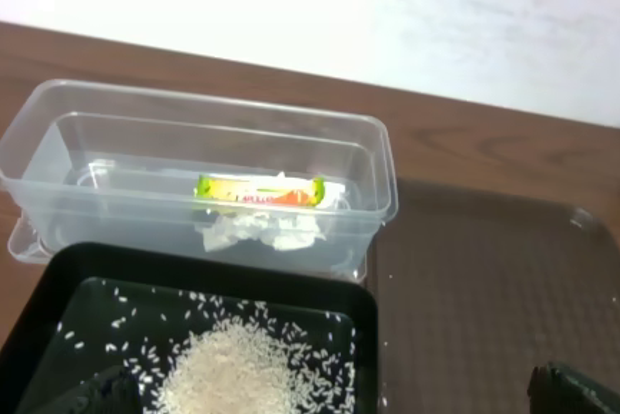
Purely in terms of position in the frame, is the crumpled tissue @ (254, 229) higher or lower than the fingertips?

Higher.

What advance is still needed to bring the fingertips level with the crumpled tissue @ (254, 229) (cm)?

28.1cm.

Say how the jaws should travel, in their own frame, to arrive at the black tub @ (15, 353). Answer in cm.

Left: 22.9cm, then down: 15.7cm, then forward: 18.6cm.

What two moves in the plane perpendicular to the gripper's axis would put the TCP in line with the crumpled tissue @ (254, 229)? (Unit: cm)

Left: 6.6cm, then down: 10.5cm.

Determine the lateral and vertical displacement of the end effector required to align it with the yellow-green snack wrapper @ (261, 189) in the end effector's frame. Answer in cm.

Left: 7.2cm, then down: 10.3cm.

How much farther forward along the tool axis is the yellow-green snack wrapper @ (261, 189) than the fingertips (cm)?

36.6cm.

